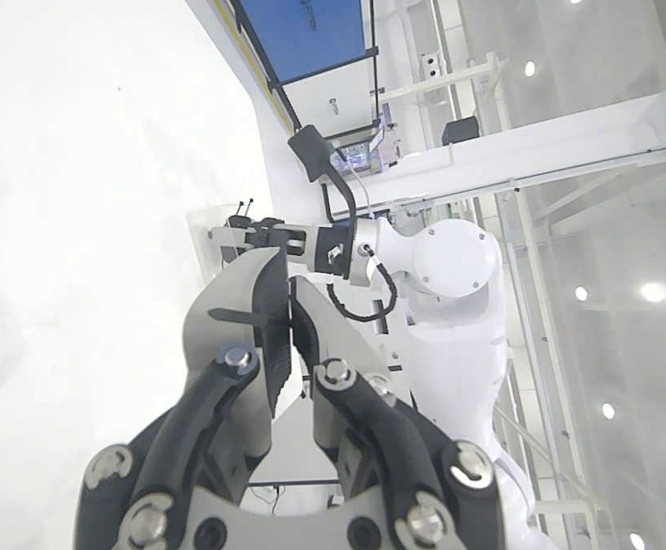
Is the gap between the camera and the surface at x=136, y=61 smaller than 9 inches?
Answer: no
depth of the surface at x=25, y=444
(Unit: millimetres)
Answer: 166 millimetres
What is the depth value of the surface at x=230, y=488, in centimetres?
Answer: 8.2 centimetres
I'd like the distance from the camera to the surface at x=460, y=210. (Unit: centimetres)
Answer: 461.6 centimetres
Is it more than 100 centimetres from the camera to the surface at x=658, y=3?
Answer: yes
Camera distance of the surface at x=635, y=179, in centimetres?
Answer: 352.4 centimetres
